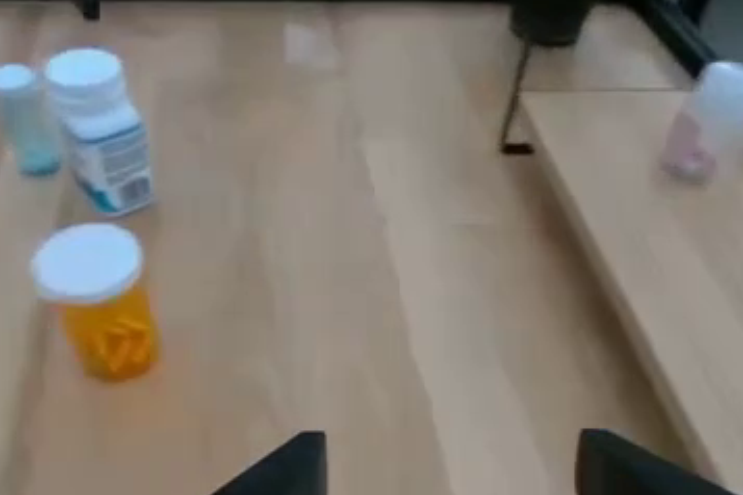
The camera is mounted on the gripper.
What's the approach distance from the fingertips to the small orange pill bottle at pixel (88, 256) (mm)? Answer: 189
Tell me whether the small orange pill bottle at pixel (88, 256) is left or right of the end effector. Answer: left
